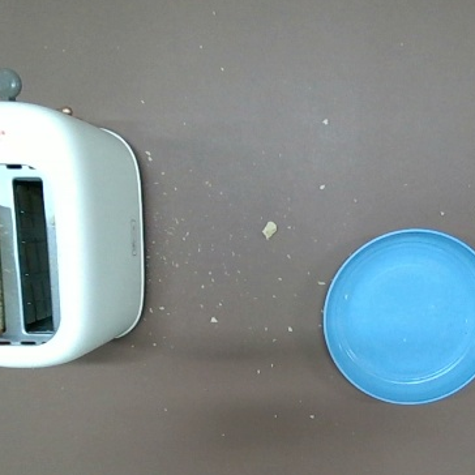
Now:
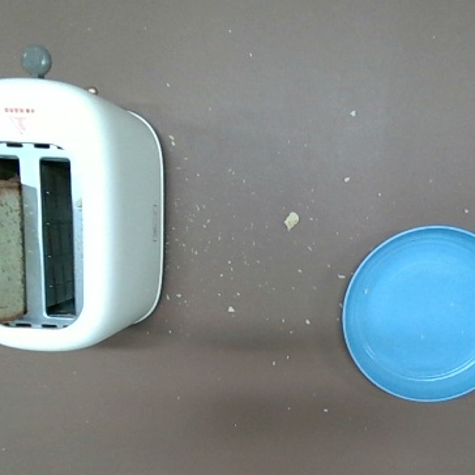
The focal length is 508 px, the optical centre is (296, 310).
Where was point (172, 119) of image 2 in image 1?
[148, 135]
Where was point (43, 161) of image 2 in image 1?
[17, 181]
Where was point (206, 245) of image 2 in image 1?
[187, 258]
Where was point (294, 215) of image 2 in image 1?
[272, 225]
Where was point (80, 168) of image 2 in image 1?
[52, 188]
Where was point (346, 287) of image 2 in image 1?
[326, 293]
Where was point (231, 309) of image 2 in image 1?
[214, 320]
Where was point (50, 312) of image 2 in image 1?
[29, 329]
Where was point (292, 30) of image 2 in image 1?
[262, 43]
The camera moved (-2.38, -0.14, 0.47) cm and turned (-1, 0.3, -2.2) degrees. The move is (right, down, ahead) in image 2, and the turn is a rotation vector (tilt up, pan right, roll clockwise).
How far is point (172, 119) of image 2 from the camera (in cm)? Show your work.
Same point in image 1: (148, 135)
Lens distortion: small
Corrected for the turn = (148, 135) rotated by (1, -0.3, 2.2) degrees = (151, 119)
Shift in x = 151 − 172 = -21 px
Pixels from centre = 151 − 296 = -145 px
Depth = (focal length × move right − pixels from centre × move ahead) / shift = (508 × (-2.38) − (-145) × 0.47) / (-21) = (-1209.04 − (-68.15)) / (-21) = -1140.89 / (-21) = 54.3 cm
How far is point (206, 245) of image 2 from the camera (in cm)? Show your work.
Same point in image 1: (187, 258)
Lens distortion: small
Corrected for the turn = (187, 258) rotated by (1, -0.3, 2.2) degrees = (186, 245)
Shift in x = 186 − 206 = -20 px
Pixels from centre = 186 − 296 = -110 px
Depth = (focal length × move right − pixels from centre × move ahead) / shift = (508 × (-2.38) − (-110) × 0.47) / (-20) = (-1209.04 − (-51.7)) / (-20) = -1157.34 / (-20) = 57.9 cm
